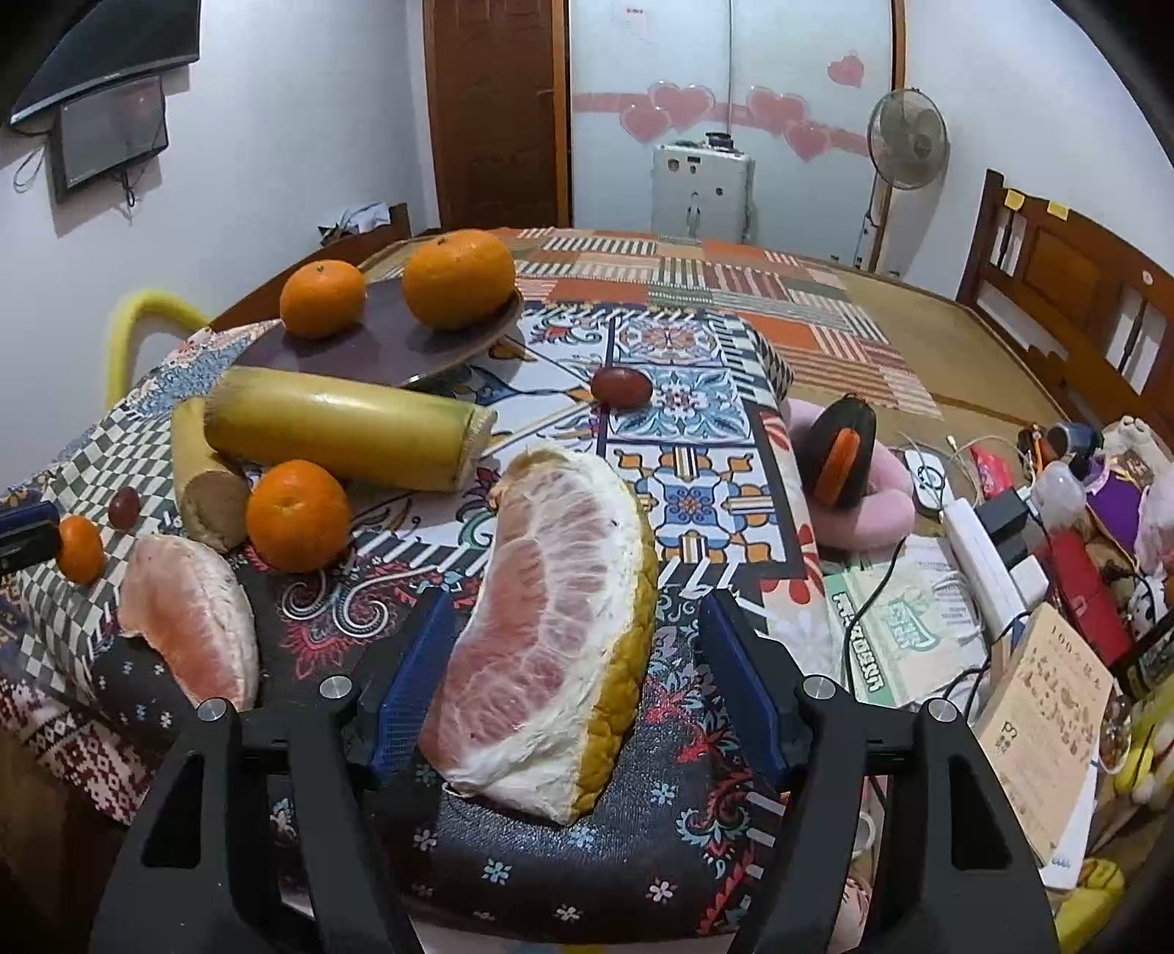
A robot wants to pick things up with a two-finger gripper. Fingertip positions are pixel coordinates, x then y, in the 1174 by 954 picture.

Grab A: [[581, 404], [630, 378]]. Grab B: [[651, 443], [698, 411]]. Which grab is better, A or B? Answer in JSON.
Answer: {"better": "A", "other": "misses"}

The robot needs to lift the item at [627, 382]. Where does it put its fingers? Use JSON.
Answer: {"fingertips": [[555, 416], [679, 380]]}

